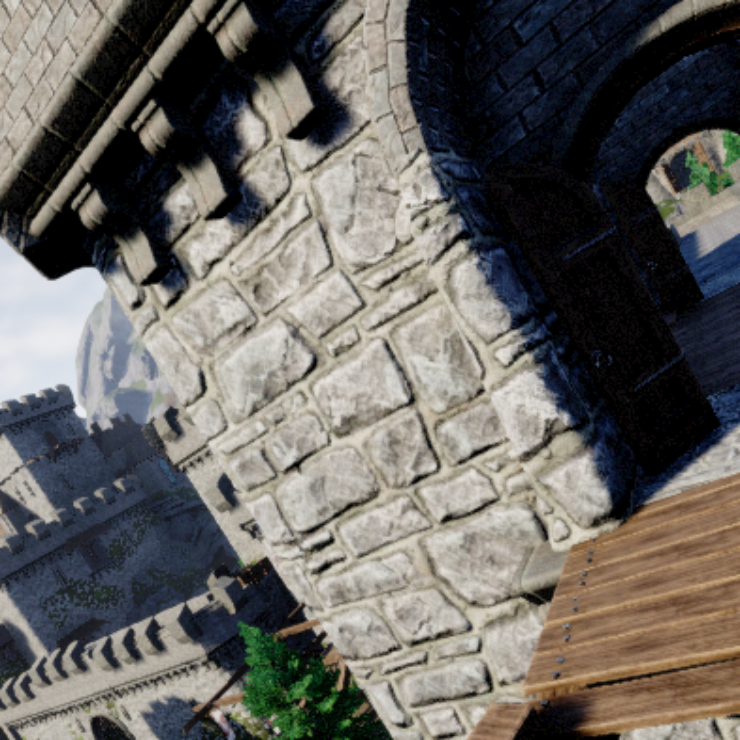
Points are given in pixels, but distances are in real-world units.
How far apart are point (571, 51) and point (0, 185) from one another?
15.8 ft

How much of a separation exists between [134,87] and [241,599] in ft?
125

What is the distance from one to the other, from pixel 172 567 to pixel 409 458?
77363 millimetres

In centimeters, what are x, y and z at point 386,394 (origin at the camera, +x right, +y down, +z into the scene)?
(14, 23, 494)

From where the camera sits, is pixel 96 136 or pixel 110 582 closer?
pixel 96 136

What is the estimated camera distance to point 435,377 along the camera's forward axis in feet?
15.5

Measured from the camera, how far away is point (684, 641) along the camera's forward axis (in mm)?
2595

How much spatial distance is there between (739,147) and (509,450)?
47.6 m

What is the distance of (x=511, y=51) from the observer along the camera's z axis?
5.00m

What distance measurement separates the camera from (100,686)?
43.9m

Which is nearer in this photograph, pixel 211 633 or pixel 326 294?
pixel 326 294

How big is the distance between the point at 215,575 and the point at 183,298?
4252 centimetres

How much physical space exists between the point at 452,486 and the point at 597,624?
190 cm

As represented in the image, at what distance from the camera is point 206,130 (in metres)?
5.12

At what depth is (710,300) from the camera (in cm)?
1052

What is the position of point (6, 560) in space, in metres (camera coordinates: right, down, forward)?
(-37.37, 19.86, 60.78)

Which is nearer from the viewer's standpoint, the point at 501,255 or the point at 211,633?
the point at 501,255

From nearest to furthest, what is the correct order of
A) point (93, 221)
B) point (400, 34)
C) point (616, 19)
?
point (400, 34), point (616, 19), point (93, 221)

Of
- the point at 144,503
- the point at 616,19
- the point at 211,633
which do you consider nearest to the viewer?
the point at 616,19

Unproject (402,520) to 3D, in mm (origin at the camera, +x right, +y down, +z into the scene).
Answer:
(285, 1351, 5177)

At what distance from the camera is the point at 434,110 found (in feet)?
15.1

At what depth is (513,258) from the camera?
4.69 meters

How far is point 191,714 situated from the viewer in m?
40.6
